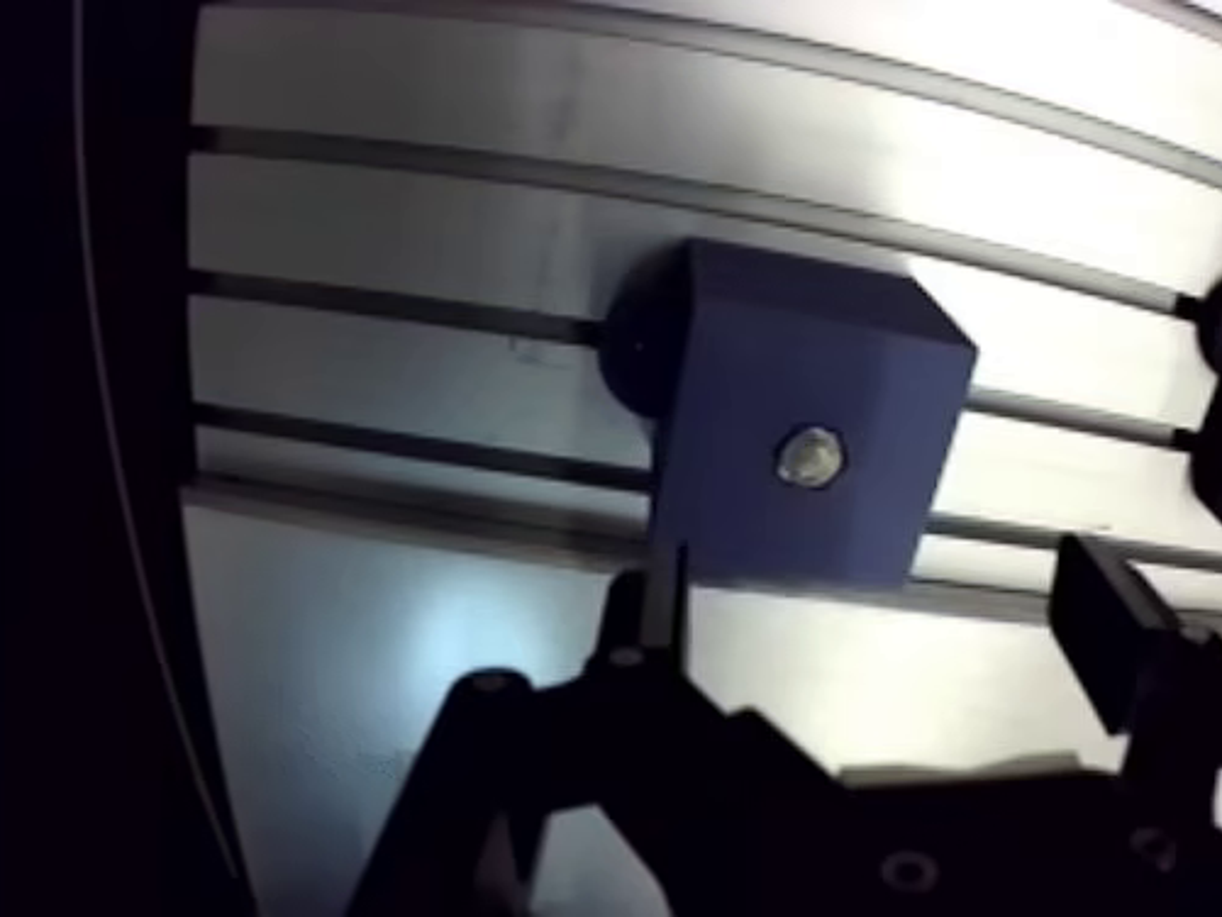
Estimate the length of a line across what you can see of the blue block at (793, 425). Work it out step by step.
Physical size ≈ 7.5 cm
Endpoints: (665, 403), (944, 451)
Size in pixels = √((944 − 665)² + (451 − 403)²) = 283 px
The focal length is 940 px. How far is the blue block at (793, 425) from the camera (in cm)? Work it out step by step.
Distance = focal length × physical size ÷ size in pixels = 940 × 7.5 ÷ 283 = 24.9 cm
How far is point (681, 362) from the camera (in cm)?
23.8
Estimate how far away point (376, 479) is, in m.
0.320
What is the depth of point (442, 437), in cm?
31.8
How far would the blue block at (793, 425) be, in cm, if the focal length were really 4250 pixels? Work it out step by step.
Distance = focal length × physical size ÷ size in pixels = 4250 × 7.5 ÷ 283 = 112.6 cm
